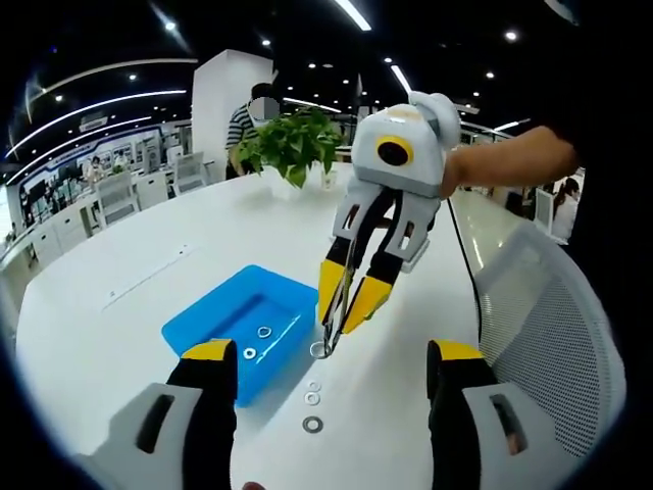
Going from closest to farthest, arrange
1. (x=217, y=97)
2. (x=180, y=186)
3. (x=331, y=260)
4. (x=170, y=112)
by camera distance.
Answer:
(x=331, y=260), (x=180, y=186), (x=217, y=97), (x=170, y=112)

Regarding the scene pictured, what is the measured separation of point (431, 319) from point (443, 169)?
22.4cm

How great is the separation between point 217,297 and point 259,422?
0.532 feet

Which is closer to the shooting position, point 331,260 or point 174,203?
point 331,260

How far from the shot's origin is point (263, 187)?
942mm

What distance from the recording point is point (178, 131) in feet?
11.980

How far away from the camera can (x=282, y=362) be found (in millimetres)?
213

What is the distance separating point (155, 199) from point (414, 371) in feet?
9.045

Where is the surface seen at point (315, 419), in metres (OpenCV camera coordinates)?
(-0.015, 0.167, 0.159)

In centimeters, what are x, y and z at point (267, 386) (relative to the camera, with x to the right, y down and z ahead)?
(-6.8, 15.0, 18.8)

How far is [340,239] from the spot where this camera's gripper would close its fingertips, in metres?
0.087

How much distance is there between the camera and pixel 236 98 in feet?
8.036

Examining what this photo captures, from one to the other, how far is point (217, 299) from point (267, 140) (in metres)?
0.571

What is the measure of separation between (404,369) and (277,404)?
0.483 feet

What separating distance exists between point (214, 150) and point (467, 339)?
3422 mm

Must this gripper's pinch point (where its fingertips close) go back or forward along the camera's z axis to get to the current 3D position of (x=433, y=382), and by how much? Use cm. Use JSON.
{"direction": "back", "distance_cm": 4.1}

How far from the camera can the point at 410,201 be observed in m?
0.171

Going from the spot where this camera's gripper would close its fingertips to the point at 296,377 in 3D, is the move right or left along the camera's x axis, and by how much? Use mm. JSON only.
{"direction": "left", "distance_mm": 42}

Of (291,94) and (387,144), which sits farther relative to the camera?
(291,94)

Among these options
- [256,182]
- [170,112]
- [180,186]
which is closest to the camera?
[256,182]

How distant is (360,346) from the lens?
0.244 metres

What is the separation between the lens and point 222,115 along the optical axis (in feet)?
7.926

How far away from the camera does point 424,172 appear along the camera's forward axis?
14.2 cm

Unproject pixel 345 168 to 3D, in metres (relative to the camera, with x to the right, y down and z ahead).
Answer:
(0.103, -0.568, 1.515)

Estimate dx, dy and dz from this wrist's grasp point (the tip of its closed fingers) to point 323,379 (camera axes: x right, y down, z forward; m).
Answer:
(-0.012, 0.086, 0.087)

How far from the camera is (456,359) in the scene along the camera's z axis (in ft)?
0.249
